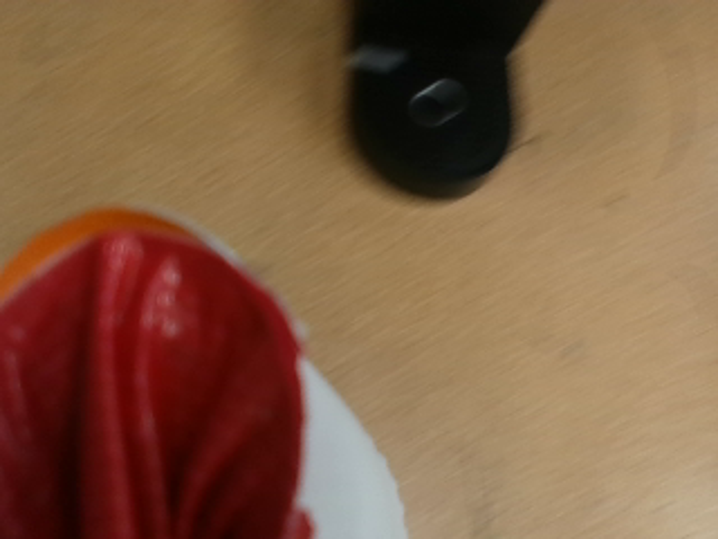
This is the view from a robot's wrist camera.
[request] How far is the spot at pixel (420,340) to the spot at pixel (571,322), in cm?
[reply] 10.6 centimeters
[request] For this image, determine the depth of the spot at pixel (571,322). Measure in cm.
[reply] 45.2 centimeters
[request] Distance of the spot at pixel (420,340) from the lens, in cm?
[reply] 42.0 centimeters
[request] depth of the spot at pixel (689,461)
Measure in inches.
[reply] 17.1 inches
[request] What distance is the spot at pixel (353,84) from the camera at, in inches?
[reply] 17.6 inches
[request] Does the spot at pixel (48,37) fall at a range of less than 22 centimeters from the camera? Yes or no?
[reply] No
